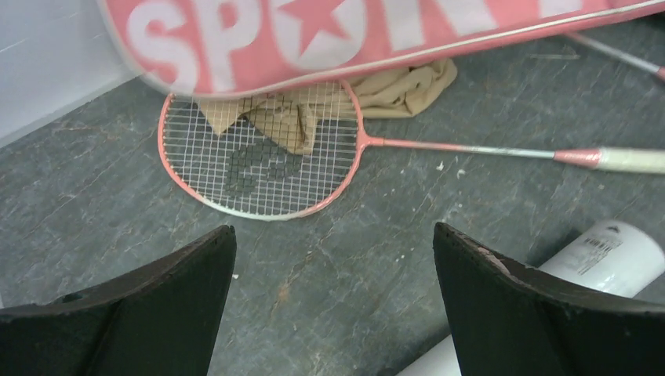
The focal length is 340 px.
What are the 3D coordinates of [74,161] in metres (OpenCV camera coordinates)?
(-0.337, -0.035, 0.431)

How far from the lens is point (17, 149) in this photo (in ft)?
1.458

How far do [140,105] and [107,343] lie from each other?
471 mm

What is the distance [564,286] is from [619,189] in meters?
0.407

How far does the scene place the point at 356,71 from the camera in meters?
0.313

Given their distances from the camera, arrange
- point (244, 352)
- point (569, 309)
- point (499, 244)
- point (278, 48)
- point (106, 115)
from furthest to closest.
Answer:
point (106, 115) > point (499, 244) > point (244, 352) > point (278, 48) > point (569, 309)

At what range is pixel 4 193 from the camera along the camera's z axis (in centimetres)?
42.4

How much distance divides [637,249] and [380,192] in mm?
244

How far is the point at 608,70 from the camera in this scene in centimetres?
44.2

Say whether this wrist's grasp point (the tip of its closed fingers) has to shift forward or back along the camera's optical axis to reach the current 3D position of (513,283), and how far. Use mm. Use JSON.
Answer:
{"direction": "back", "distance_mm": 67}

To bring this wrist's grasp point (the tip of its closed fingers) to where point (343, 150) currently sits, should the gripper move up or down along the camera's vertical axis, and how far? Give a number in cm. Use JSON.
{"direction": "up", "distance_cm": 6.5}

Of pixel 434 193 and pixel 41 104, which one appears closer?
pixel 434 193

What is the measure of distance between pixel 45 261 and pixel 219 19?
339 millimetres

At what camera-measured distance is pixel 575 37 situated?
46.2cm

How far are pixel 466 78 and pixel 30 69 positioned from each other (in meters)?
0.555

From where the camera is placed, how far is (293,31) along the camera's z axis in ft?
1.017

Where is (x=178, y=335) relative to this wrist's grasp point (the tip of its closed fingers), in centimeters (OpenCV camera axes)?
(-4.2, 2.2, -5.6)

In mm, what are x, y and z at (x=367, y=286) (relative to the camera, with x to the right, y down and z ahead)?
(32, 104, 363)

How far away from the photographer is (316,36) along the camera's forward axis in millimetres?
305

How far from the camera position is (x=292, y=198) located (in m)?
0.400

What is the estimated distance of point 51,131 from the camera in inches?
17.71

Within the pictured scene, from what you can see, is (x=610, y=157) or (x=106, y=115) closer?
(x=610, y=157)

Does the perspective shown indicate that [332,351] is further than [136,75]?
No

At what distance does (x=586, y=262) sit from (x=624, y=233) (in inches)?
1.89

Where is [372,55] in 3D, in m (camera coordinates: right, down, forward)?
(0.030, -0.119, 0.300)

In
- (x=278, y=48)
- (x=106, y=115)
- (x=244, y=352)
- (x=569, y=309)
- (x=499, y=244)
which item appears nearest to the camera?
(x=569, y=309)

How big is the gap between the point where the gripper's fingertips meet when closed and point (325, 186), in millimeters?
256
